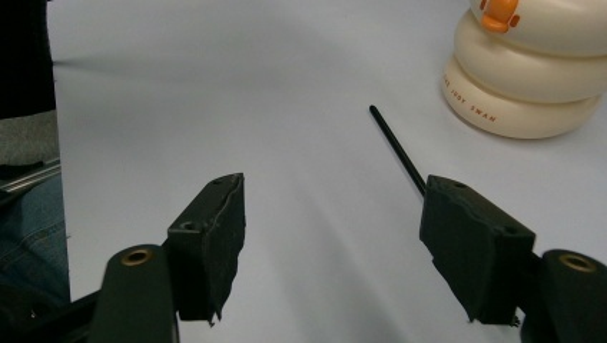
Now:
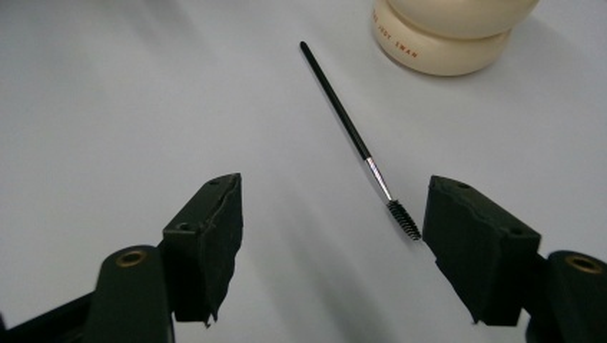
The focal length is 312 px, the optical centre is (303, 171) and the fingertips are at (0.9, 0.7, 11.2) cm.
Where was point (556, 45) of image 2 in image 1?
out of view
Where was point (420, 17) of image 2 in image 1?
[495, 81]
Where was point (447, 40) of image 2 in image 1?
[525, 104]
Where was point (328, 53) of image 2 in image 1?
[399, 116]
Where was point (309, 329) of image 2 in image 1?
out of view
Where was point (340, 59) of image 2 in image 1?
[410, 122]
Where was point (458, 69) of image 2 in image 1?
[539, 132]
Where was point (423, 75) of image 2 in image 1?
[501, 138]
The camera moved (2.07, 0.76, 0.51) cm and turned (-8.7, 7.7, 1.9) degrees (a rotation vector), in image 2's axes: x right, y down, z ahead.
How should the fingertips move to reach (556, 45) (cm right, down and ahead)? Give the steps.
In image 1: out of view, so can't triangulate
Depth by eye: about 25.0 cm
Right of the camera: about 20.5 cm
Down from the camera: about -10.3 cm
From the fingertips = (right, down, depth) - fingertips = (20.5, -10.3, 25.0) - (0.9, 0.7, 11.2) = (19.6, -11.0, 13.8) cm
Between the fingers? no
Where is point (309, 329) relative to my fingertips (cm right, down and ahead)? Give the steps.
In image 1: out of view, so can't triangulate
Depth by eye: about 15.2 cm
Right of the camera = (x - centre x) * depth / focal length = (309 - 303) * 15.2 / 312 = 0.3 cm
Down from the camera = (y - centre y) * depth / focal length = (329 - 171) * 15.2 / 312 = 7.7 cm
From the fingertips = (right, down, depth) - fingertips = (0.3, 7.7, 15.2) - (0.9, 0.7, 11.2) = (-0.6, 7.0, 4.0) cm
Between the fingers? no
